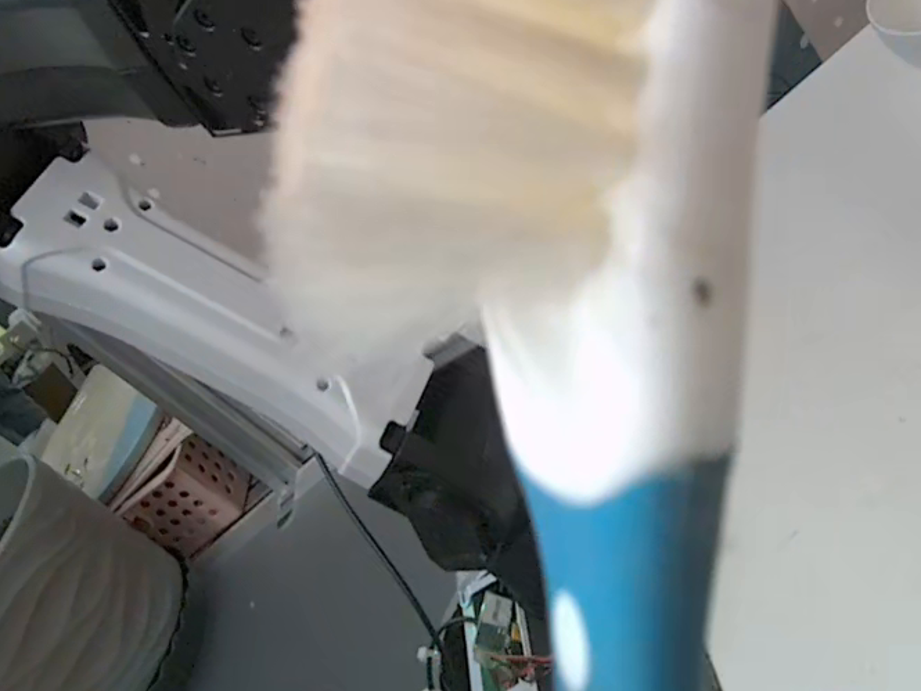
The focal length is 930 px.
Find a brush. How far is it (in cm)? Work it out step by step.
Location: (610, 158)
Edge pixels: (271, 191), (748, 234)
Span in the image = sqrt((748 - 271)**2 + (234 - 191)**2) = 479 px
True span ~ 3.3 cm
Depth = focal length * true span / span in the image = 930 * 3.3 / 479 = 6.4 cm
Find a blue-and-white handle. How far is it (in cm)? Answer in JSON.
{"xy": [628, 551], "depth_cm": 6.4}
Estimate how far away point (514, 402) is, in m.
0.068
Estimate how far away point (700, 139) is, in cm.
6.2
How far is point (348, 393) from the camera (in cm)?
43.4
